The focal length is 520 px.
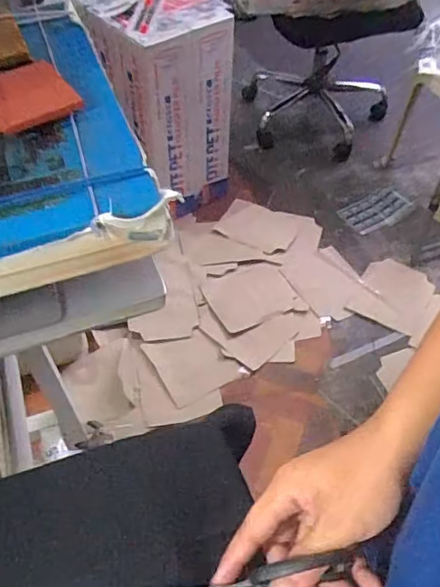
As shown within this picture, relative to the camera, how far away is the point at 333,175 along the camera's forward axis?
2173 millimetres

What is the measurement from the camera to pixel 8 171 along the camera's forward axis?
17.70 inches

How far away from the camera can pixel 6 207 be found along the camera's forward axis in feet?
1.369

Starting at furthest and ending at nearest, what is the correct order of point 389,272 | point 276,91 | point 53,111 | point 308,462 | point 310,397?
point 276,91 → point 389,272 → point 310,397 → point 53,111 → point 308,462

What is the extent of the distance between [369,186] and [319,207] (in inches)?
9.79

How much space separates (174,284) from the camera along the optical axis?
5.590 feet

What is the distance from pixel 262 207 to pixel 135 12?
30.59 inches

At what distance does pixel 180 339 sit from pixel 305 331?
389 millimetres

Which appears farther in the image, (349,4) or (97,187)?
(349,4)

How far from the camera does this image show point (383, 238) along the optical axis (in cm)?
193.9

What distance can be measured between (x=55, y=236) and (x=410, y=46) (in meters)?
2.026

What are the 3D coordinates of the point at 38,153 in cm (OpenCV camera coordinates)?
(-16.1, -12.4, 46.4)

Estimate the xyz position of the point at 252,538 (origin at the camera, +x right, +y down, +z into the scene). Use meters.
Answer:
(0.022, 0.162, 0.337)

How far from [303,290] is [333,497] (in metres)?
1.447

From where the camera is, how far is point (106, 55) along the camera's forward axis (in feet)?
4.862

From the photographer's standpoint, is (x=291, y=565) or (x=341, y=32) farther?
(x=341, y=32)

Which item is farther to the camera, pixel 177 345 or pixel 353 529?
pixel 177 345

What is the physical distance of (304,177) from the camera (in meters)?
2.142

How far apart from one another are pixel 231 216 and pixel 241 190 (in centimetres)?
14.1

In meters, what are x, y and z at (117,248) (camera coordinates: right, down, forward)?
(-0.085, -0.037, 0.432)

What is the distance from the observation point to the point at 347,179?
216.3 cm

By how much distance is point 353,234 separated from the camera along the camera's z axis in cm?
194.7

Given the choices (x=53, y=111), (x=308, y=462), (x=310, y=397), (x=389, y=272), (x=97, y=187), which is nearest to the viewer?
(x=308, y=462)
